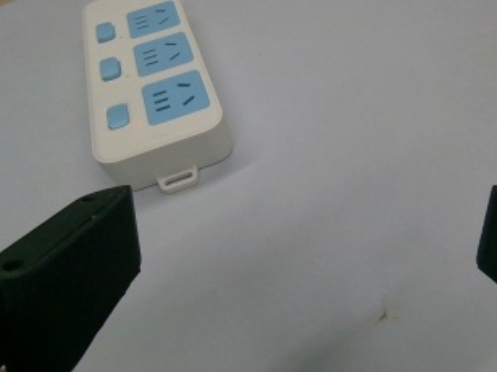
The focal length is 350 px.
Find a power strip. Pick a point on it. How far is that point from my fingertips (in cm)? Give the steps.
Where the fingertips would meet: pixel (313, 199), depth ≈ 11.2 cm
Power strip: pixel (160, 132), depth ≈ 17.9 cm
Forward = object depth - fingertip depth = 17.9 - 11.2 = 6.7 cm
Right of the fingertips ≈ -7.2 cm
Down from the fingertips ≈ -3.3 cm
Straight-line distance = √(forward² + right² + down²) = √(6.7² + (-7.2)² + (-3.3)²) = 10.4 cm
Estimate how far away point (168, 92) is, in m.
0.194
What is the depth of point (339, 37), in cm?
25.0
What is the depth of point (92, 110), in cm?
19.4
